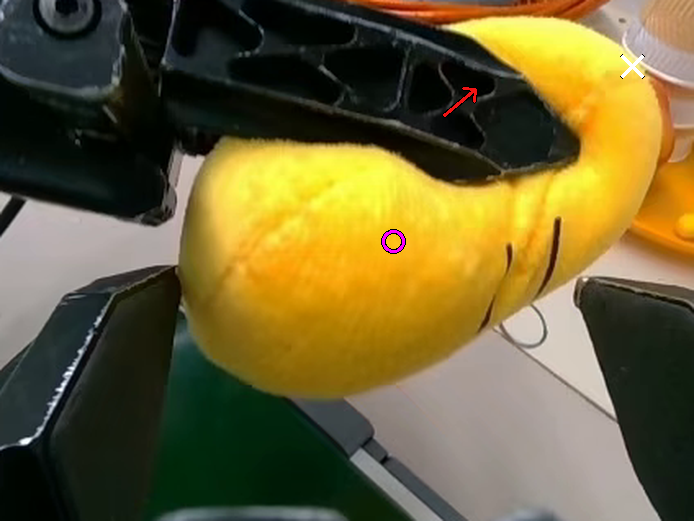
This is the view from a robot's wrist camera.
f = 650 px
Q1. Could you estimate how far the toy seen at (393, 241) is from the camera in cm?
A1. 9 cm

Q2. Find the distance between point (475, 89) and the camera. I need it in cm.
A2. 11 cm

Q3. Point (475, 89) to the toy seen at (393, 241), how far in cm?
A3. 3 cm

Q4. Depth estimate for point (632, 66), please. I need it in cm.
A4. 12 cm

